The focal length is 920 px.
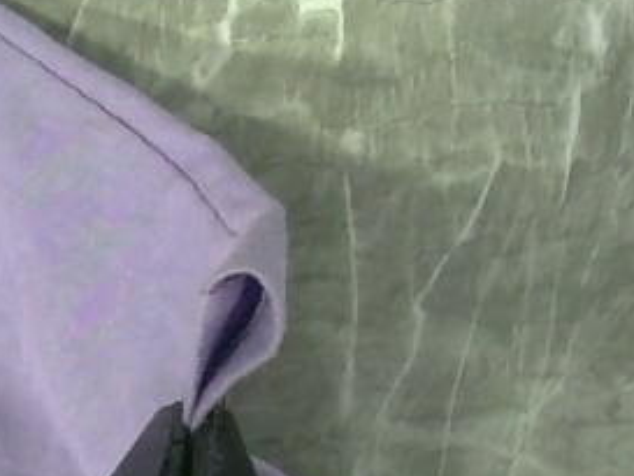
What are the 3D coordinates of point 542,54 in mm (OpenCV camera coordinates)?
(46, -38, 198)

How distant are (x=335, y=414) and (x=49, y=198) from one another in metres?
0.08

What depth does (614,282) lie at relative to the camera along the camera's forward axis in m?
0.21

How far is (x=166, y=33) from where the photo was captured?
19.0 cm

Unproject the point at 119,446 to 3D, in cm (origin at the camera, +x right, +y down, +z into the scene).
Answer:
(-4.5, 4.7, 20.1)

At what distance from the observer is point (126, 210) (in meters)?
0.19

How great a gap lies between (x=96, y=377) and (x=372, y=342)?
2.50 inches

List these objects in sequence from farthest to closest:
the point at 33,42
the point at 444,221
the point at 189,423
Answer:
the point at 444,221 > the point at 33,42 > the point at 189,423

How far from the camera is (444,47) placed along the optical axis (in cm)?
19.6

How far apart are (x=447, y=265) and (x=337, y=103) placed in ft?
0.14

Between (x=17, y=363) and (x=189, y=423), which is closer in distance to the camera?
(x=189, y=423)

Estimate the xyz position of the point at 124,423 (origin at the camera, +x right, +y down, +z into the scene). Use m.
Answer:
(-0.043, 0.041, 0.199)

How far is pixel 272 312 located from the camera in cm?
17.0

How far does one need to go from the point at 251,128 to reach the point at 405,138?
0.107 ft

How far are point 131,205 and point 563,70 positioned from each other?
9.4 centimetres

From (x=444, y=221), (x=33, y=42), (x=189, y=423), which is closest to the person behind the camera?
(x=189, y=423)

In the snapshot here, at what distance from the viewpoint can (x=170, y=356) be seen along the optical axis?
0.19m

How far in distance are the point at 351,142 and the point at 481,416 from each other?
73 millimetres

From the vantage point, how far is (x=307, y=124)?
0.648 ft

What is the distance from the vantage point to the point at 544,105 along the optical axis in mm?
201

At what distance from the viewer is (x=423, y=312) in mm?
211
